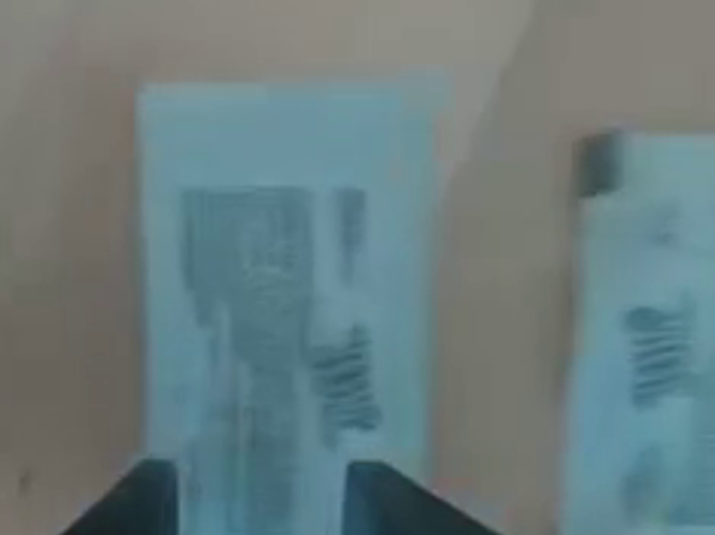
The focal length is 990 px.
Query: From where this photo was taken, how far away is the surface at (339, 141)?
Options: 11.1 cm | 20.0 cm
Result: 11.1 cm
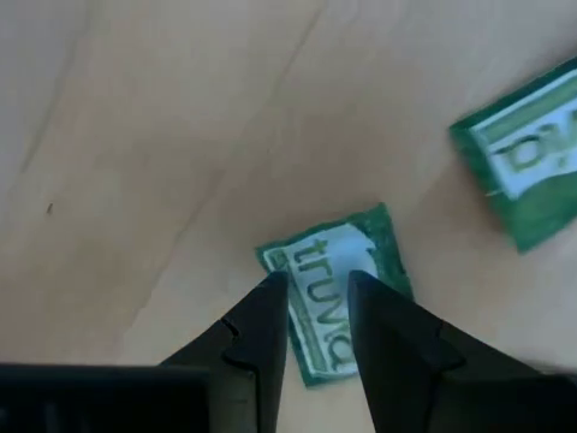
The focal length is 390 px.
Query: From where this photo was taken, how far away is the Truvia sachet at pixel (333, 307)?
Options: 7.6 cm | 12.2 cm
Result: 12.2 cm
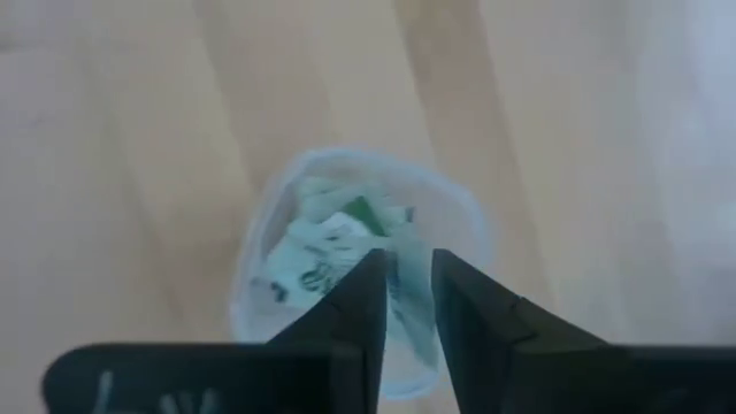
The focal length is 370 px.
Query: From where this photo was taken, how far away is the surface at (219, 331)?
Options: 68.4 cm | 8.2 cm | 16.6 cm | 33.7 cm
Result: 16.6 cm
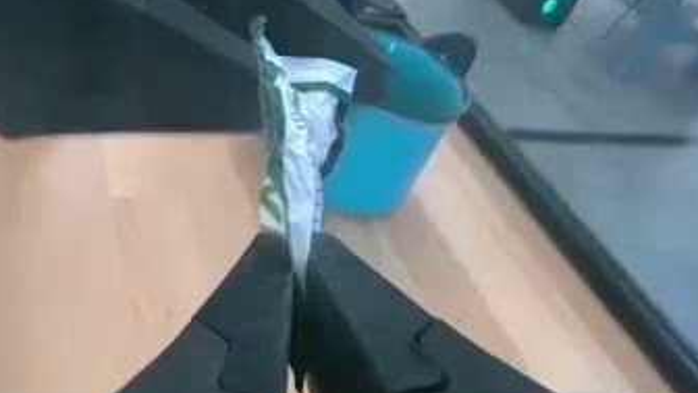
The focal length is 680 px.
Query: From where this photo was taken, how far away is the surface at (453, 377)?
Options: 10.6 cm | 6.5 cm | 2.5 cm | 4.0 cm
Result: 6.5 cm
